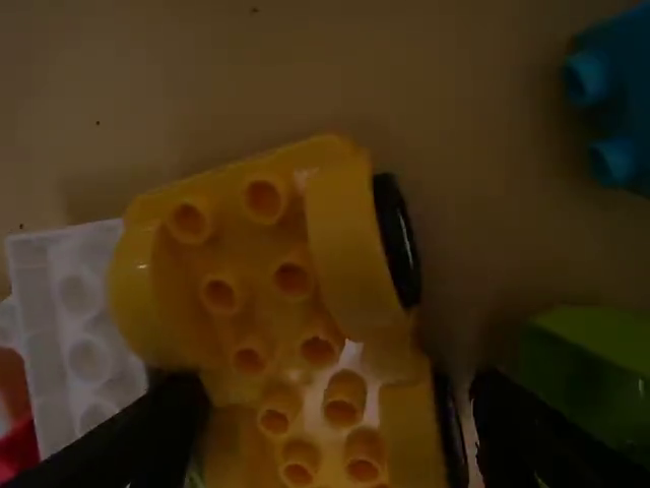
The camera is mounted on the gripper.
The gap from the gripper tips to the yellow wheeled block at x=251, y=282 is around 3.5cm.
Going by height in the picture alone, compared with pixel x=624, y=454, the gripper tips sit higher.
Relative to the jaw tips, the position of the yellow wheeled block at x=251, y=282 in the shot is higher.
